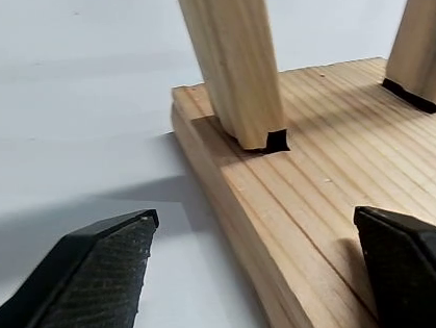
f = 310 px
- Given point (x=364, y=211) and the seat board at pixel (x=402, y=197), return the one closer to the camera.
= point (x=364, y=211)
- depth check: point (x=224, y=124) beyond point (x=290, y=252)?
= yep
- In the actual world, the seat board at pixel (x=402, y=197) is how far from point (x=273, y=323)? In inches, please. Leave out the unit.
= 2.7
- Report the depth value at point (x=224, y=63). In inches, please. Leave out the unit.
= 4.7
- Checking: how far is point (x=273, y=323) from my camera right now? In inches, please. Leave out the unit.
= 3.7
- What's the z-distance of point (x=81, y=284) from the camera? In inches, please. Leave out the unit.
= 2.4
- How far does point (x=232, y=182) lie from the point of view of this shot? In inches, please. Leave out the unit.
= 4.7
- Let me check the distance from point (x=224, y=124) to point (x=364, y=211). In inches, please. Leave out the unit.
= 3.1
